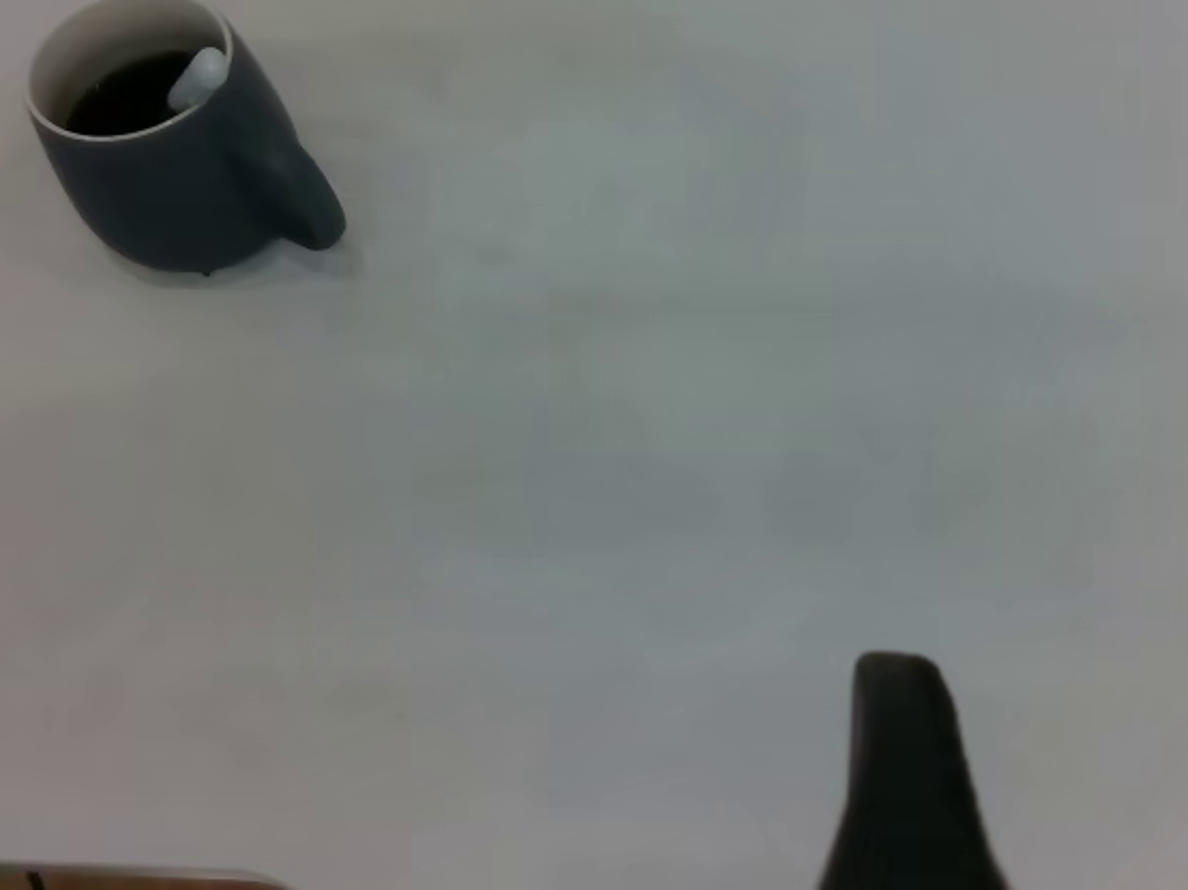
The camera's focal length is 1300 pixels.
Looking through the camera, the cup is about 52.1 cm away.
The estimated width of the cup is 9.3 cm.
